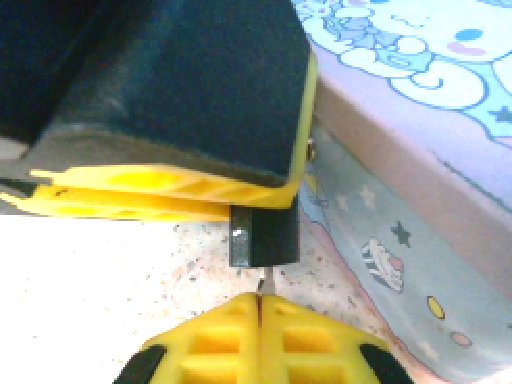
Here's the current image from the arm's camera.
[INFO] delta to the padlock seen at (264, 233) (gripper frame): Right 0.1 cm, up 2.4 cm and forward 0.6 cm.
